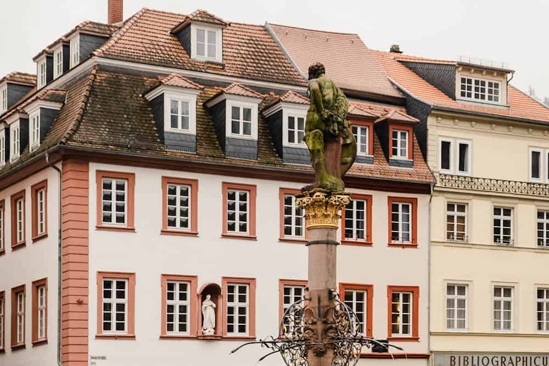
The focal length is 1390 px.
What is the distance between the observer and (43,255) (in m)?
42.4

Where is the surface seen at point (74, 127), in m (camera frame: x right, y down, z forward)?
(-5.85, -1.62, 40.59)

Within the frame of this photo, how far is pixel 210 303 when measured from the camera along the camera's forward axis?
139ft

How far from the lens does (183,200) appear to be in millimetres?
42625

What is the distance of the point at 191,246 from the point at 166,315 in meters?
2.31

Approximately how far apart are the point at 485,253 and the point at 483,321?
2.38 m

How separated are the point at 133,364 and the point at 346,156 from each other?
20969mm

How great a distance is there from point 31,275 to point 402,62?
1736cm

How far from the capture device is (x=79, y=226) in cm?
4044

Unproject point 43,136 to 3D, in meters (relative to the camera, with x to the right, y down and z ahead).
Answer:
(-7.18, -1.45, 43.09)

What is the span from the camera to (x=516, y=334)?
49.2 metres

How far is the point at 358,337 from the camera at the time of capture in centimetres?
2002

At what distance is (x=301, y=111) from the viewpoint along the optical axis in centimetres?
4453

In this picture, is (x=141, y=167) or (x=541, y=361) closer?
(x=141, y=167)

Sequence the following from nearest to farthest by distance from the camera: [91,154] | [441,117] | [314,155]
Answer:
[314,155] → [91,154] → [441,117]

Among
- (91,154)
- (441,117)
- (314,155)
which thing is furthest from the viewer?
(441,117)

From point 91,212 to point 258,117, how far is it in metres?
6.81

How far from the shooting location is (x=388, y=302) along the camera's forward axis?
4653cm

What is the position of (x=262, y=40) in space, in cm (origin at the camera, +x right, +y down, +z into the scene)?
(-41, -495, 4812)

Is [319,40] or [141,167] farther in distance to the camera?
[319,40]

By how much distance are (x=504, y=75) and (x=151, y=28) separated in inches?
536

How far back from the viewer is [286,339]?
802 inches
